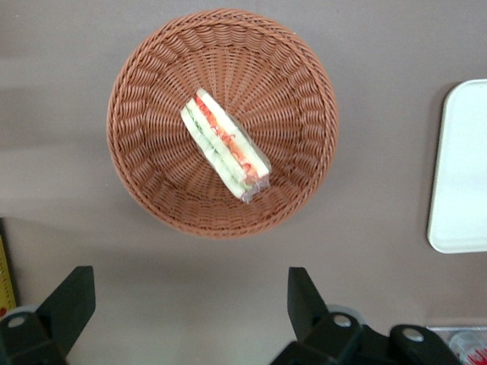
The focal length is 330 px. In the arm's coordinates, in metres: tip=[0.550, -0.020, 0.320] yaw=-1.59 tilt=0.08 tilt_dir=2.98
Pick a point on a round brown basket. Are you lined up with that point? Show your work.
Round brown basket: at (144, 85)
Spot straight below the gripper: (208, 162)
Gap right in the image ≈ -0.085 m
Gap up in the image ≈ 0.087 m
Image right, in the arm's axes = (cos(yaw), sin(yaw)) = (cos(-1.59), sin(-1.59)) = (-0.019, -1.000)
Image up, in the arm's axes = (-sin(yaw), cos(yaw)) = (1.000, -0.019)
Move = gap right · image right + gap up · image up = -0.085 · (-0.019, -1.000) + 0.087 · (1.000, -0.019) = (0.089, 0.083) m
New position = tip + move = (0.550, -0.020) + (0.089, 0.083) = (0.639, 0.063) m
Distance to move = √(0.089² + 0.083²) = 0.122 m
Lined up (within 0.02 m)? 0.122 ≥ 0.02, so no
